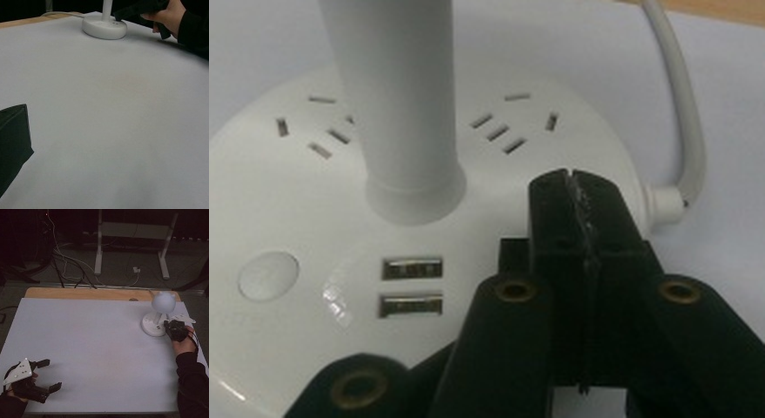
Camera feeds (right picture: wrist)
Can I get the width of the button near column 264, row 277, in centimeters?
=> 1.2
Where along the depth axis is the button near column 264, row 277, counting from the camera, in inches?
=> 4.0
